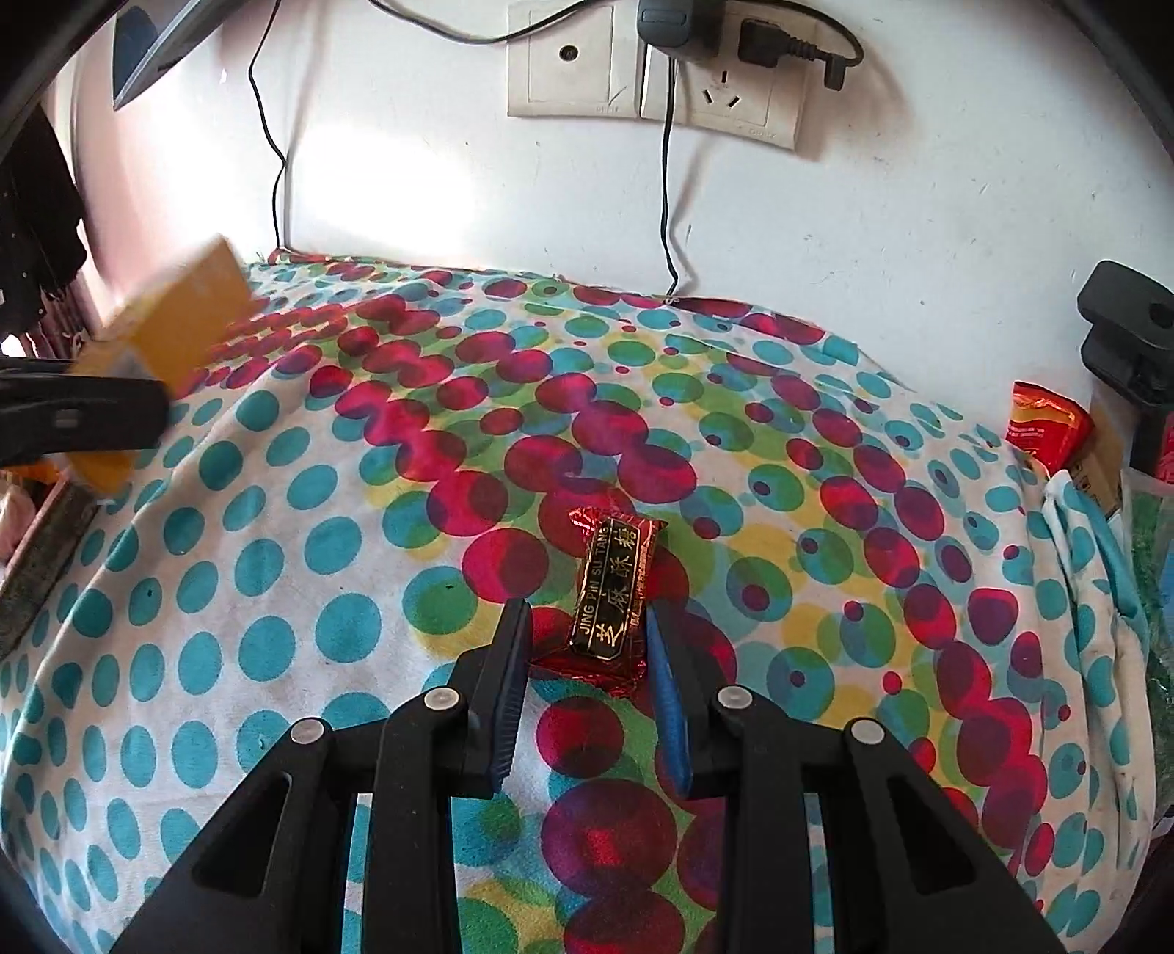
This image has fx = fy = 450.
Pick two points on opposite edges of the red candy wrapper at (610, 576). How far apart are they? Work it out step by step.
True size ≈ 4.8 cm
Edges: (586, 681), (625, 513)
Apparent size = √((625 − 586)² + (681 − 513)²) = 172 px
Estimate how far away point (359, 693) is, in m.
0.111
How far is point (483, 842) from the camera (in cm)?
8.7
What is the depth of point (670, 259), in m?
0.245
